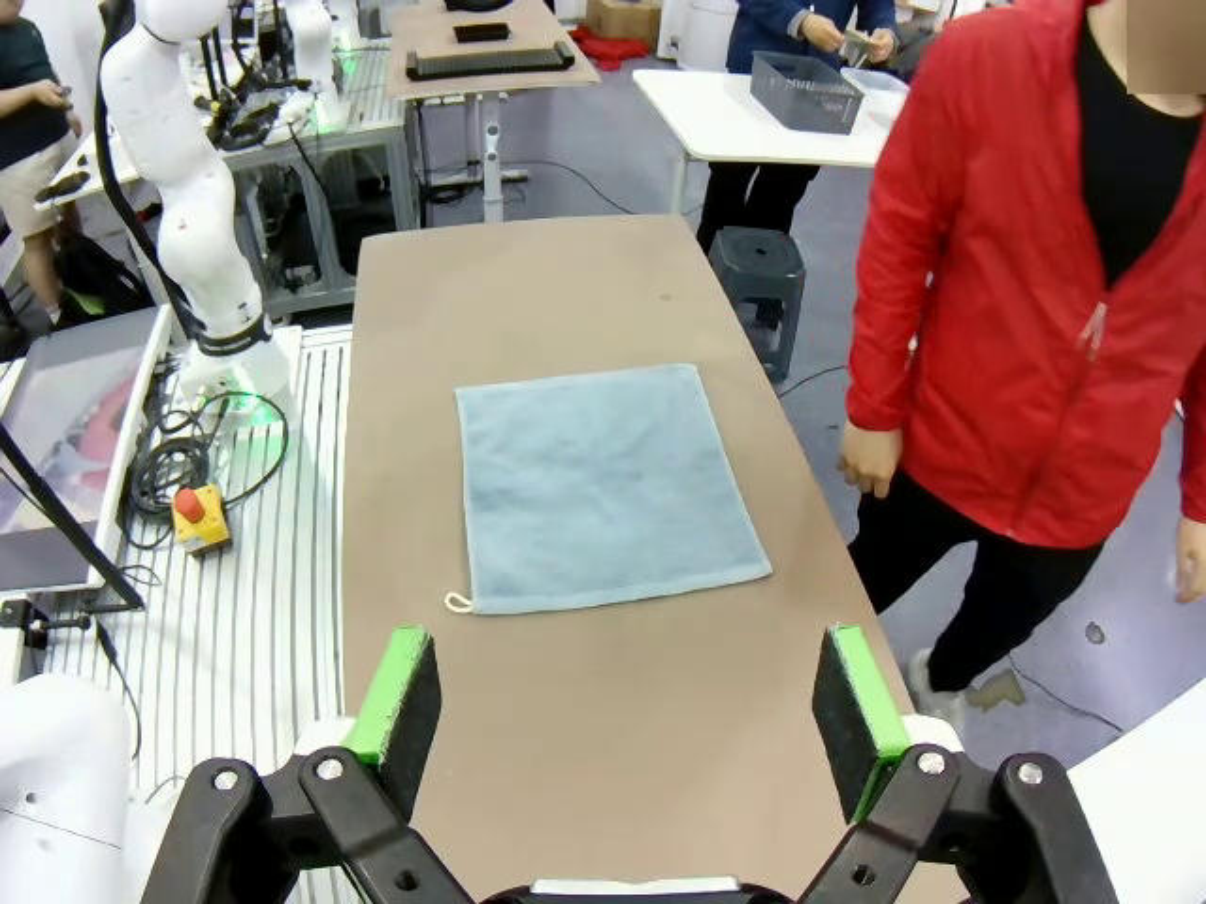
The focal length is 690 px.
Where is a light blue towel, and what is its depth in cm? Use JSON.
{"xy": [603, 486], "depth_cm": 83.4}
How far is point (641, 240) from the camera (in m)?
1.167
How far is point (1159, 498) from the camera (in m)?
2.048
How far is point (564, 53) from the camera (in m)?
1.707
